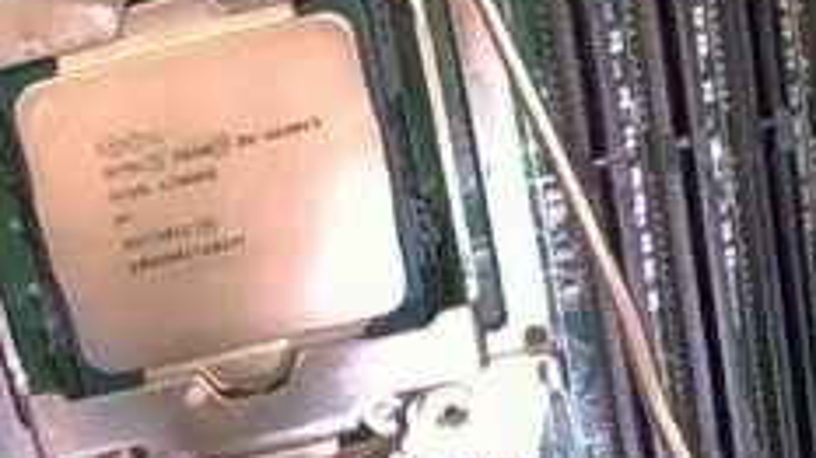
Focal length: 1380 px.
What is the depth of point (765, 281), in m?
0.18
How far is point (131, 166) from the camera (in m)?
0.17
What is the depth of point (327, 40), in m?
0.16
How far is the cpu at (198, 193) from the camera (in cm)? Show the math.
True span ~ 4.4 cm
Endpoints: (40, 227), (386, 153)
Span in pixels = sqrt((386 - 40)**2 + (227 - 153)**2) = 354 px
Depth = focal length * true span / span in pixels = 1380 * 4.4 / 354 = 17.2 cm
